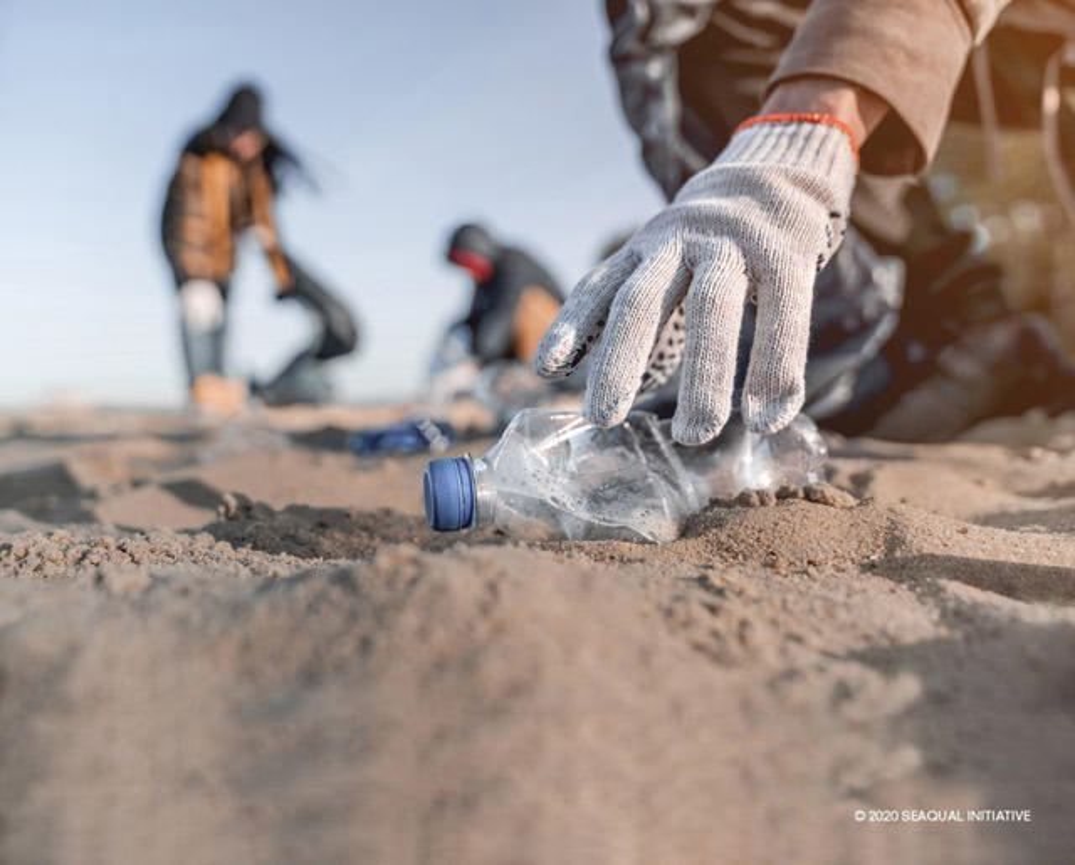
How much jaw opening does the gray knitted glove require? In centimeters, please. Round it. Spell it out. eight centimetres
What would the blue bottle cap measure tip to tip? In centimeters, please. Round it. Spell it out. three centimetres
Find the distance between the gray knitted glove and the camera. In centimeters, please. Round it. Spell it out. thirty-nine centimetres
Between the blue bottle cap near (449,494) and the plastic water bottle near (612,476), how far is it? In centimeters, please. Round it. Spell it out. ten centimetres
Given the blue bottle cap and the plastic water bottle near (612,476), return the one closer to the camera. the blue bottle cap
